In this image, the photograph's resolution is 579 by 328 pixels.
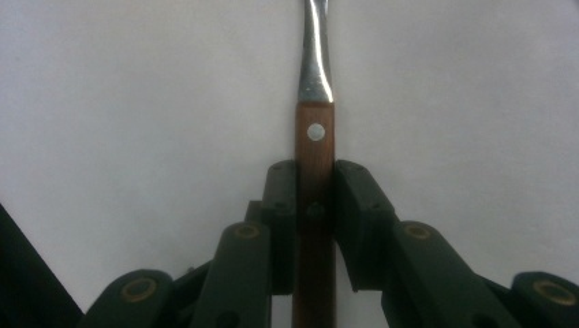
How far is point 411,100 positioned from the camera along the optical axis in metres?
0.109

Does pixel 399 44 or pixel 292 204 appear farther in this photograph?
pixel 399 44

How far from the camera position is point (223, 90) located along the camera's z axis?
11.1 cm

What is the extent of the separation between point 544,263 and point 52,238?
0.188m

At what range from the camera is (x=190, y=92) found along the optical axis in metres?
0.111

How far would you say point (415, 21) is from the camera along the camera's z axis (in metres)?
0.108

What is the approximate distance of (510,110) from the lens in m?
0.108

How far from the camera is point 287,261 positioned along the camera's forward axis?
0.227ft

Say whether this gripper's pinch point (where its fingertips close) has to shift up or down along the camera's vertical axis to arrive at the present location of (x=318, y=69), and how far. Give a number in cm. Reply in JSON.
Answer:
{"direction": "up", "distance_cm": 3.7}

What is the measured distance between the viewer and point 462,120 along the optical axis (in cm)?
10.9

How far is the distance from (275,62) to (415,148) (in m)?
0.061

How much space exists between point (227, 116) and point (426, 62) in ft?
0.250

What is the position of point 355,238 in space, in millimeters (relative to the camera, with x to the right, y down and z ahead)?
(16, 18, 70)

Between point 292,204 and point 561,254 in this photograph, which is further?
point 561,254

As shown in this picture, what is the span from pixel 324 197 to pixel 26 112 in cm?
11.7

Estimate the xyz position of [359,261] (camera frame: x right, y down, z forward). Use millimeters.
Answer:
(17, 23, 70)

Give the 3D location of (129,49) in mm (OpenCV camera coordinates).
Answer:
(-60, -43, 111)

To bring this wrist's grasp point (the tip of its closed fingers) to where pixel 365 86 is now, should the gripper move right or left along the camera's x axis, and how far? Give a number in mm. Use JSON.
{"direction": "right", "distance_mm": 19}

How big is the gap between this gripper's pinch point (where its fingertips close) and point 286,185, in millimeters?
34

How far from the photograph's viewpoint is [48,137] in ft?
0.370

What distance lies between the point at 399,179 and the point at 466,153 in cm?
2.6

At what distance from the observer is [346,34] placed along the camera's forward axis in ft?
0.357

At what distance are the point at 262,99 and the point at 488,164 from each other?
8.7 cm

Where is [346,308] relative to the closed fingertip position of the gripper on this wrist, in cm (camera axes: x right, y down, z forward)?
(1.3, 4.9, 0.1)

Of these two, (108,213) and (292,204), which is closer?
(292,204)
